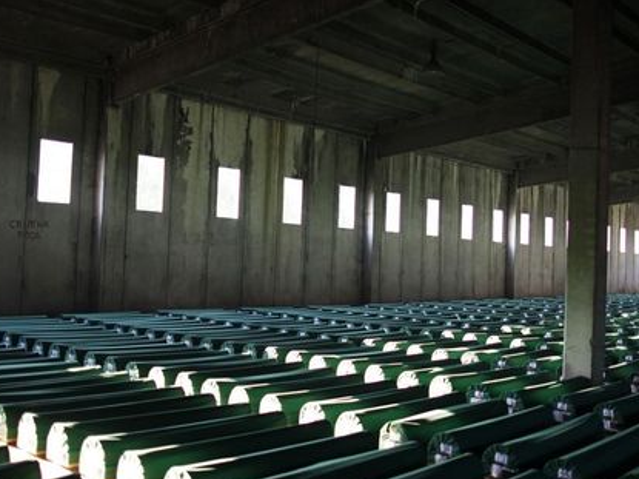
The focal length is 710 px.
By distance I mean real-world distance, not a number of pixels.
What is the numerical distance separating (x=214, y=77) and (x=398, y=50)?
14.4 feet

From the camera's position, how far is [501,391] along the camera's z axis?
6408mm

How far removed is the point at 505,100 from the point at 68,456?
1517 cm

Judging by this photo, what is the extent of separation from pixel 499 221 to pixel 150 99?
1517cm

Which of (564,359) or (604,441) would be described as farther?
(564,359)

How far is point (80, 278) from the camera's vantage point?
1508 cm

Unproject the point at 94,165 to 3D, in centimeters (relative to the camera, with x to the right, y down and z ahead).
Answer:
(-478, -157, 1543)

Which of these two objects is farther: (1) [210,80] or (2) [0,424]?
(1) [210,80]

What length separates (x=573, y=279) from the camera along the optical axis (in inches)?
294

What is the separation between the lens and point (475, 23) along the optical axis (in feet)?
42.3

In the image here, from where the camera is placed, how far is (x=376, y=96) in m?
17.9

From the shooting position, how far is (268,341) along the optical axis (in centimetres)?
971

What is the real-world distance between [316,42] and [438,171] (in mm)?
11030

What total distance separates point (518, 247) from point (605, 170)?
20.7 metres

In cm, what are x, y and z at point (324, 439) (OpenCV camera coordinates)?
(3, 123, 437)

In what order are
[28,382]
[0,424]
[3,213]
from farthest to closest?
[3,213], [28,382], [0,424]

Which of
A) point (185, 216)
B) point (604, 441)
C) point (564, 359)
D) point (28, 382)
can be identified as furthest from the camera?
point (185, 216)

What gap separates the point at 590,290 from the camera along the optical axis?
7304 mm

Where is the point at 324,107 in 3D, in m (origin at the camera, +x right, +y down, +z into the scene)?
(0.13, -3.48, 18.76)

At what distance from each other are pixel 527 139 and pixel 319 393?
1902 cm

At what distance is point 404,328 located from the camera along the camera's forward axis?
12.5 m

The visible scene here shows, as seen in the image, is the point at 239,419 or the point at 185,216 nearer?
the point at 239,419

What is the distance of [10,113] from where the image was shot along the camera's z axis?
14.2 m
